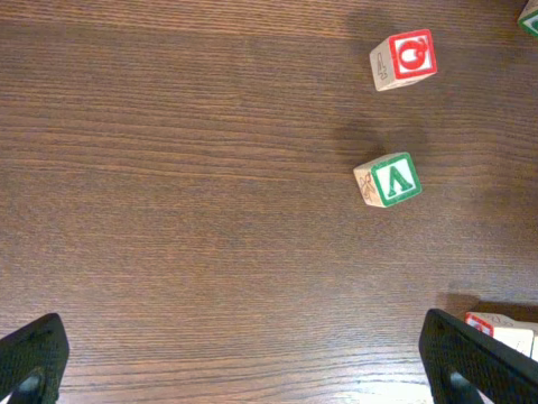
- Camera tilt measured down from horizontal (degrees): 82
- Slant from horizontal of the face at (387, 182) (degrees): 2
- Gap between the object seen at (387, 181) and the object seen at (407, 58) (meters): 0.045
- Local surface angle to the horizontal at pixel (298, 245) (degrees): 0
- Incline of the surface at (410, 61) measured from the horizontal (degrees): 1
